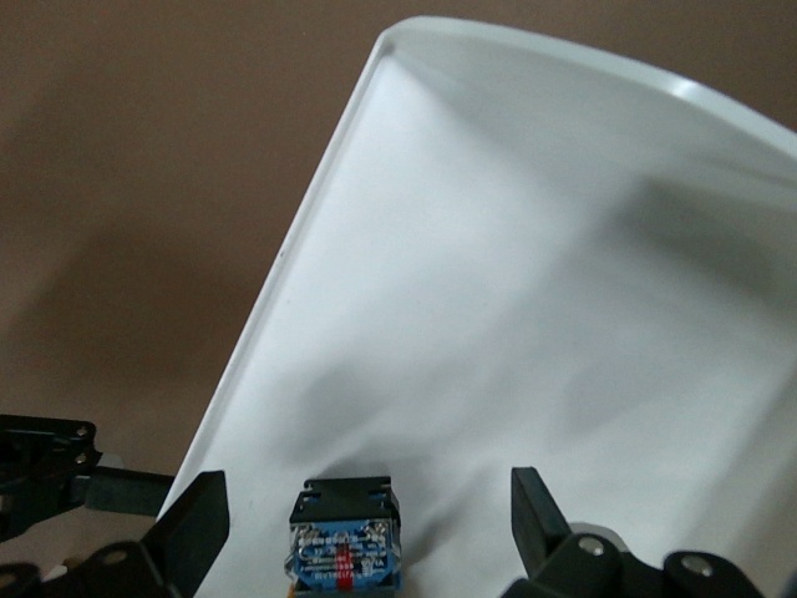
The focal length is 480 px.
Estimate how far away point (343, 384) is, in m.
0.212
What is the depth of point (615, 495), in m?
0.207
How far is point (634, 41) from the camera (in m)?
0.362
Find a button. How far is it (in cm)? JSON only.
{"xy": [344, 540], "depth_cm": 18.4}
